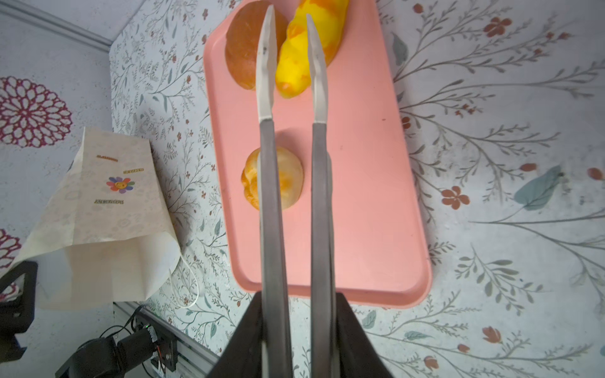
In this photo, of point (93, 141) and point (471, 321), the one closer to the camera is point (471, 321).
Measured from the camera, point (163, 23) is 46 centimetres away.
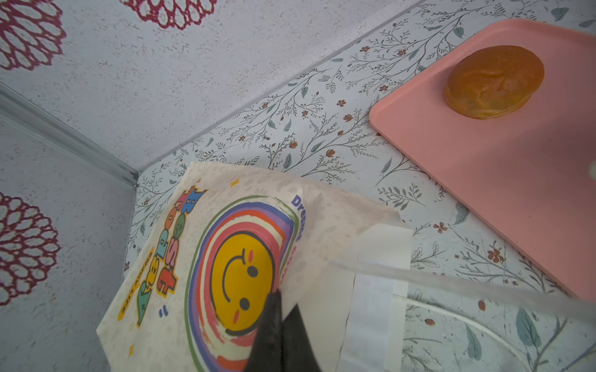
In this photo, of point (528, 242) and point (418, 51), the one closer to the camera is point (528, 242).
Measured from the camera, point (120, 275) is 46 centimetres away.
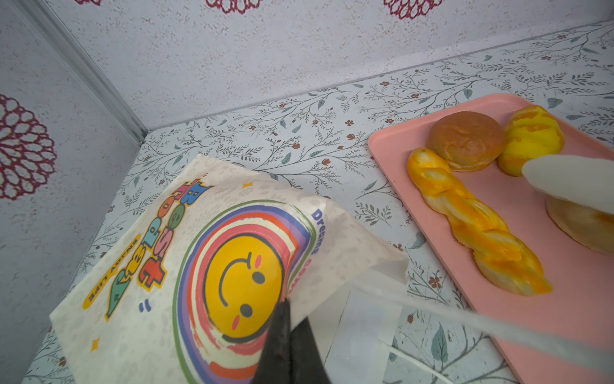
In this photo, of point (539, 274) and point (392, 220), the one closer to the camera is point (539, 274).
Measured from the camera, point (321, 54) is 51 centimetres away.
